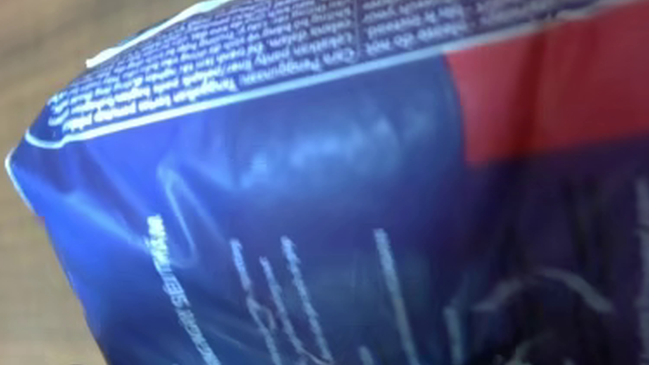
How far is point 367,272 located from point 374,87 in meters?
0.026

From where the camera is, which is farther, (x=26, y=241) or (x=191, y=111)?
(x=26, y=241)

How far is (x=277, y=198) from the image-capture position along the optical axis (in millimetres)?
80

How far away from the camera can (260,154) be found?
8.0 cm

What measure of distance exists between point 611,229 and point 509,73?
24 mm

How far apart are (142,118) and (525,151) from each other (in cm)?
5.6

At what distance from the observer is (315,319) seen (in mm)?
84

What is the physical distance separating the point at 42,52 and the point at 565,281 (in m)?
0.133

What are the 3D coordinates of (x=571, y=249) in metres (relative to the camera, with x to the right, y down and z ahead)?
(0.032, 0.009, 0.077)

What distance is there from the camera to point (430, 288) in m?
0.080

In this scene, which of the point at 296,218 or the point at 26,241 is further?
the point at 26,241

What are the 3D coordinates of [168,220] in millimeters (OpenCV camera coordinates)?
(-24, 6, 85)

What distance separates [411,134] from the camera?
0.249 ft

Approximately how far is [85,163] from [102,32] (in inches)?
2.41

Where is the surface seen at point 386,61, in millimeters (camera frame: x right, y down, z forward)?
(8, -16, 78)

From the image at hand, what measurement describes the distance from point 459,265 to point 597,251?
0.017 metres

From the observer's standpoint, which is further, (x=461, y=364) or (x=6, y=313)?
(x=6, y=313)

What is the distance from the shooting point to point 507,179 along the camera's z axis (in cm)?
7.7

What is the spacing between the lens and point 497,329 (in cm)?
8.1

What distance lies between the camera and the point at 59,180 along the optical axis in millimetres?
91

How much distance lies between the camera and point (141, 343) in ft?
0.311
